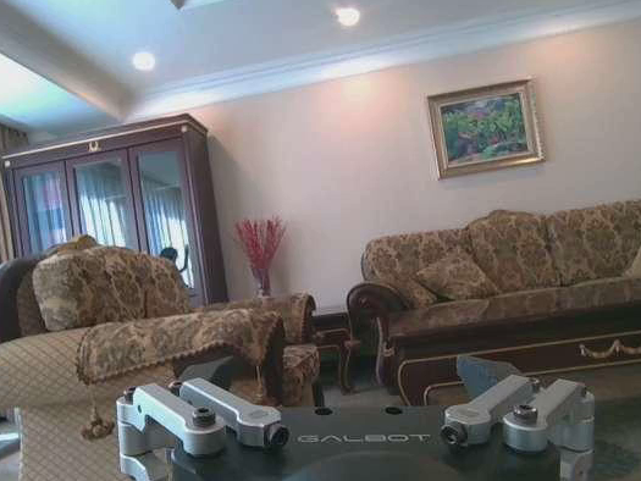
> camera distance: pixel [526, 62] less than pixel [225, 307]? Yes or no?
No
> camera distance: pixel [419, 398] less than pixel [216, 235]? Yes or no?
Yes
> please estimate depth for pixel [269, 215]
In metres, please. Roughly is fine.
3.9 m
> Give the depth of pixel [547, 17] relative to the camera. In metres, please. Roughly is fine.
3.7 m
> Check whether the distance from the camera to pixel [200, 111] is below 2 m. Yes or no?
No
